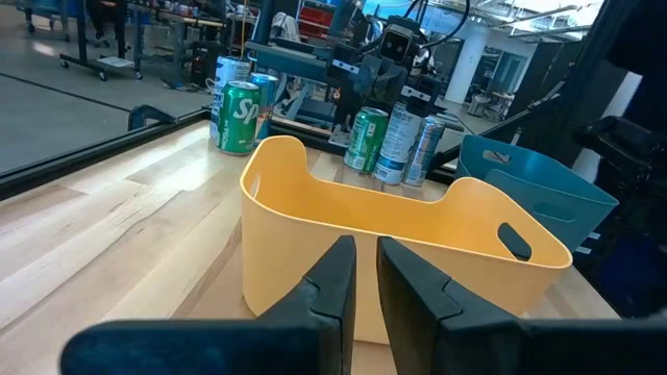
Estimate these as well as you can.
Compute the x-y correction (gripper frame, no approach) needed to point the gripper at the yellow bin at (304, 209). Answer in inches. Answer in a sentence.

It's 2.0 inches to the left and 4.3 inches down.

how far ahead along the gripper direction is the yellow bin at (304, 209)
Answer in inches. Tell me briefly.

Estimated 11.3 inches.

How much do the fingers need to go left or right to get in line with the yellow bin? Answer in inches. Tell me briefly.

Probably 2.0 inches to the left.

